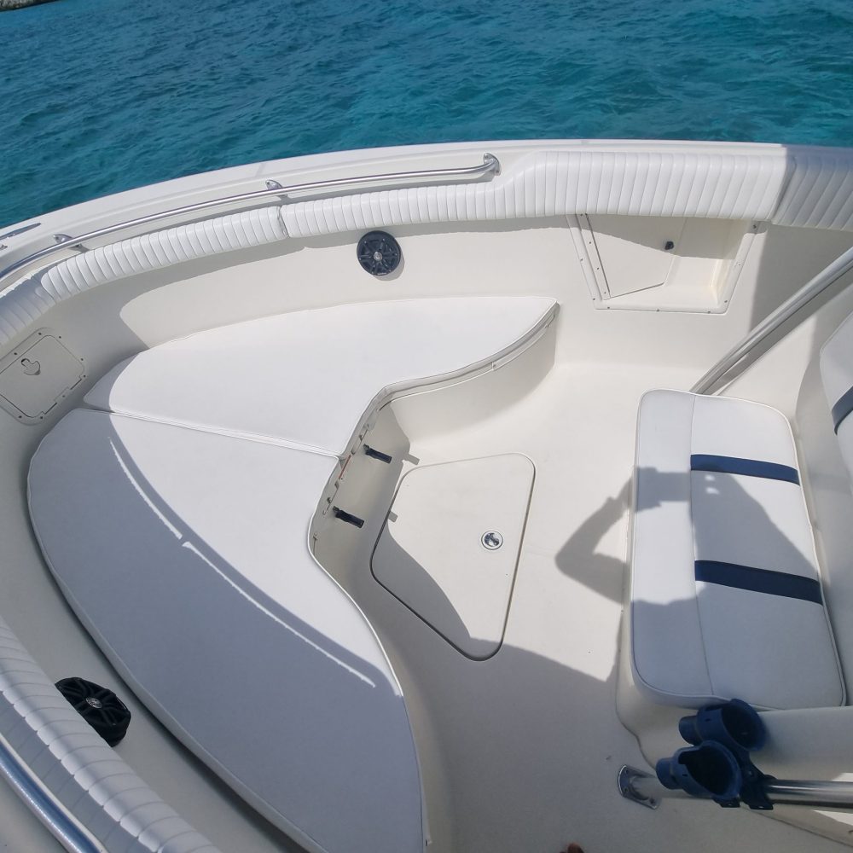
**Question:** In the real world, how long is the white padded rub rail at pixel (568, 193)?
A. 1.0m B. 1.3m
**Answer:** B

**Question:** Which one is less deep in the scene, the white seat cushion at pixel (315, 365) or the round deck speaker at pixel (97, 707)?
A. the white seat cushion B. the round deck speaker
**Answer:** B

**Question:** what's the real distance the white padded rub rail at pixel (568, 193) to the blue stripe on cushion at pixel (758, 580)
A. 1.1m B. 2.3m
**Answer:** A

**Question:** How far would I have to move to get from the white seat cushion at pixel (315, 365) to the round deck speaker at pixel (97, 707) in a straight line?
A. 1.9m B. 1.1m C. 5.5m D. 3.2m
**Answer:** B

